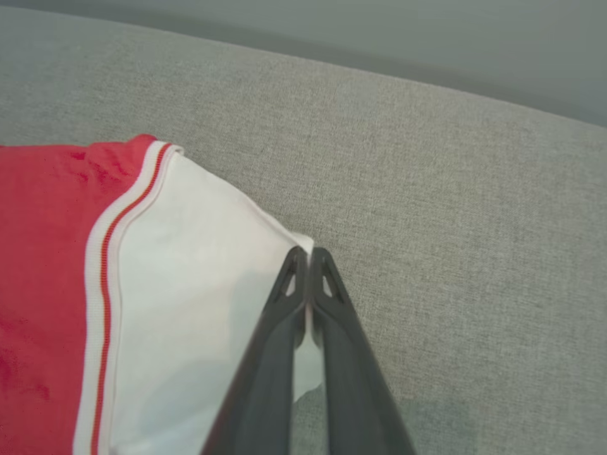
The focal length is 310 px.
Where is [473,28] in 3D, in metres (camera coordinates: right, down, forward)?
(0.172, -0.202, 0.311)

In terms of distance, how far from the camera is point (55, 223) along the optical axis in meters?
0.15

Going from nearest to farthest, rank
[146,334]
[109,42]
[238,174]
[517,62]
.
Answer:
[146,334]
[238,174]
[109,42]
[517,62]

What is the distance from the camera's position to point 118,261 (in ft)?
0.49

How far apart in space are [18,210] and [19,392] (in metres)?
0.09

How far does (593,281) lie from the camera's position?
174mm

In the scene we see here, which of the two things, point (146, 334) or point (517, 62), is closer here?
point (146, 334)

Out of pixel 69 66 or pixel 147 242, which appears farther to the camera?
pixel 69 66

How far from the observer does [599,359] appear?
162 mm

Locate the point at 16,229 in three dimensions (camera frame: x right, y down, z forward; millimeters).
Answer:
(-150, 1, 154)

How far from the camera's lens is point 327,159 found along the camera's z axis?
0.19 meters

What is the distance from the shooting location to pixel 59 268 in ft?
0.49

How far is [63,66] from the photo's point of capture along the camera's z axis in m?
0.20

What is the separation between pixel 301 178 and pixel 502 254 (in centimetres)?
12.1

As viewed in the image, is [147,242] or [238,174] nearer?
[147,242]

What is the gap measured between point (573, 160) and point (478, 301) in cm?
12.1

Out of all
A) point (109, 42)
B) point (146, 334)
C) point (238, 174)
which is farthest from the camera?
point (109, 42)

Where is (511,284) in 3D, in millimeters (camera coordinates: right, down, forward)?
(113, 31, 170)

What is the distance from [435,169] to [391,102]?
5.5 centimetres

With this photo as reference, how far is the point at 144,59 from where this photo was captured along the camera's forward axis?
0.21m

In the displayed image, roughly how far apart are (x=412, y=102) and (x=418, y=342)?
0.15 meters

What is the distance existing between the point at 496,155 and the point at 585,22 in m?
0.21

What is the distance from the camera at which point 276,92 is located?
0.669 feet
